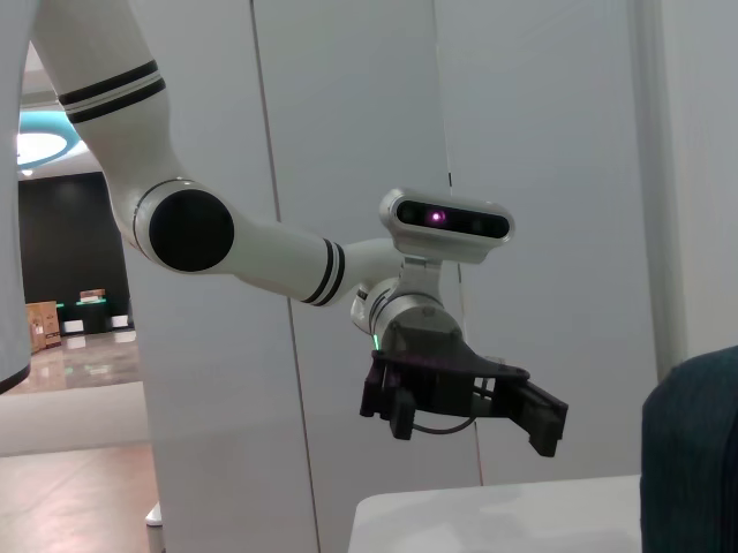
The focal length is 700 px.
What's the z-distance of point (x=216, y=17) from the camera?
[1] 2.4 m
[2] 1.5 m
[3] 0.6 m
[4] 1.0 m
2
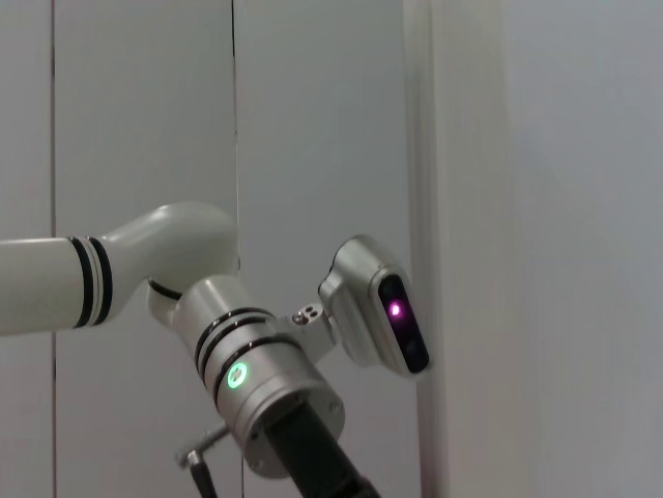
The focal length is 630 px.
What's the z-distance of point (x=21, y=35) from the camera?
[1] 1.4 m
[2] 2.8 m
1
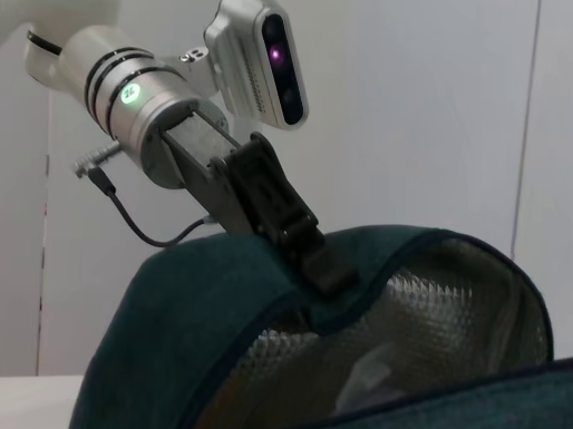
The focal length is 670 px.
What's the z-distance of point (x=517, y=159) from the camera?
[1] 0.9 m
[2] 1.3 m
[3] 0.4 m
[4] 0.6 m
4
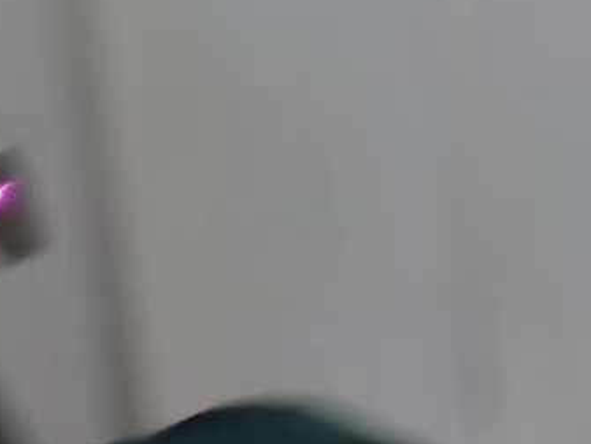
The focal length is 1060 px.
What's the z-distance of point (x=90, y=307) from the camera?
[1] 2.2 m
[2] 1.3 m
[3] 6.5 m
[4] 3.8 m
2
